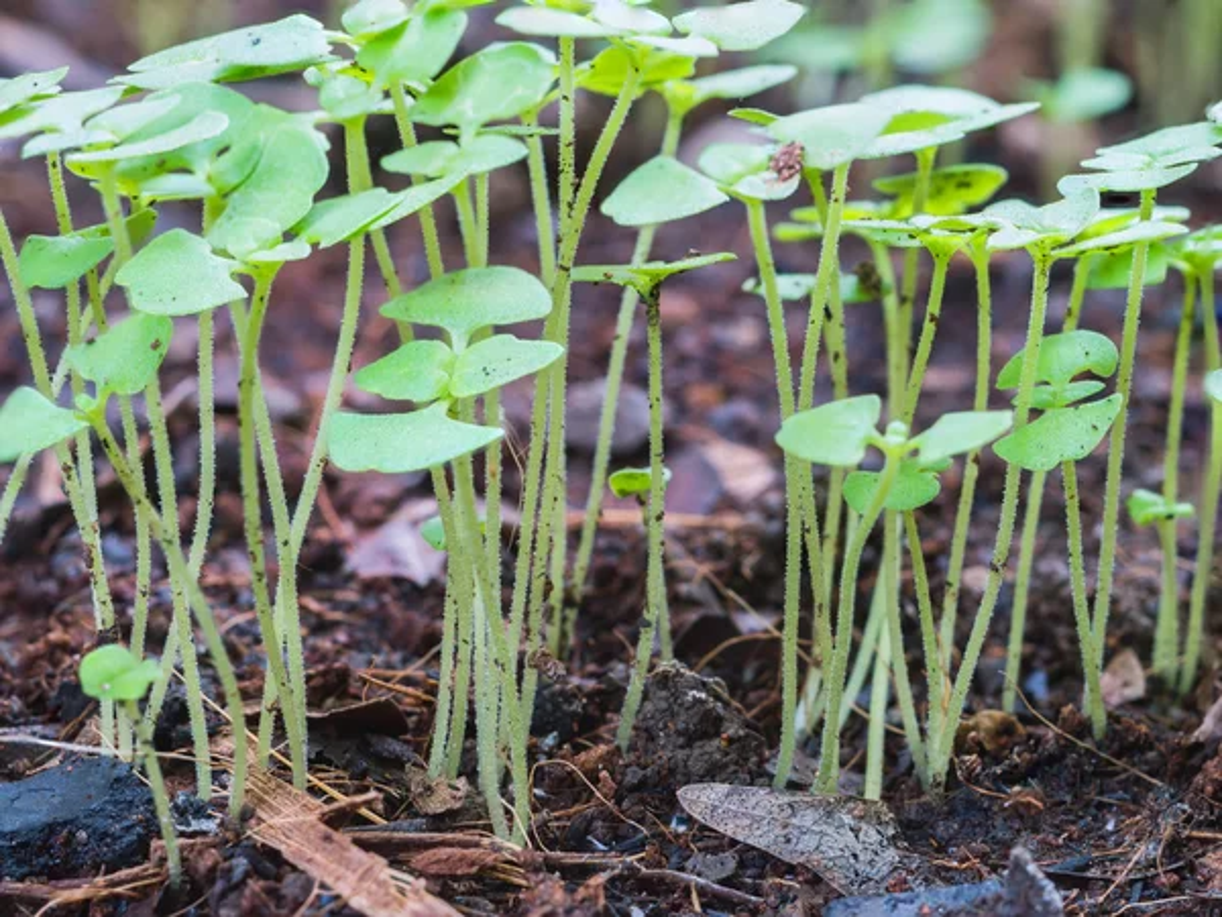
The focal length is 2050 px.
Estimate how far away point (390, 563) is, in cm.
28.4
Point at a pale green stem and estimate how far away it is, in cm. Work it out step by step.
Pixel: (1003, 526)
Edge pixels: (937, 791), (1051, 261)
Apparent size = √((1051 − 937)² + (791 − 261)²) = 542 px
Physical size ≈ 5.6 cm
Distance from the camera = focal length × physical size / apparent size = 2050 × 5.6 / 542 = 21.2 cm
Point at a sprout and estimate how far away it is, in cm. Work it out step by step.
Pixel: (127, 693)
Edge pixels: (106, 644), (180, 881)
Apparent size = √((180 − 106)² + (881 − 644)²) = 248 px
Physical size ≈ 2.2 cm
Distance from the camera = focal length × physical size / apparent size = 2050 × 2.2 / 248 = 18.2 cm
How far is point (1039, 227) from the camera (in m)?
0.198
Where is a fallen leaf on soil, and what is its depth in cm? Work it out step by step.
Pixel: (805, 830)
Edge pixels: (679, 793), (899, 858)
Apparent size = √((899 − 679)² + (858 − 793)²) = 229 px
Physical size ≈ 2.4 cm
Distance from the camera = focal length × physical size / apparent size = 2050 × 2.4 / 229 = 21.5 cm
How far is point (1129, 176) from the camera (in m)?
0.203
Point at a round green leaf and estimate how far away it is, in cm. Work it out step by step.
Pixel: (404, 441)
Edge pixels: (328, 443), (504, 435)
Apparent size = √((504 − 328)² + (443 − 435)²) = 176 px
Physical size ≈ 1.6 cm
Distance from the camera = focal length × physical size / apparent size = 2050 × 1.6 / 176 = 18.6 cm
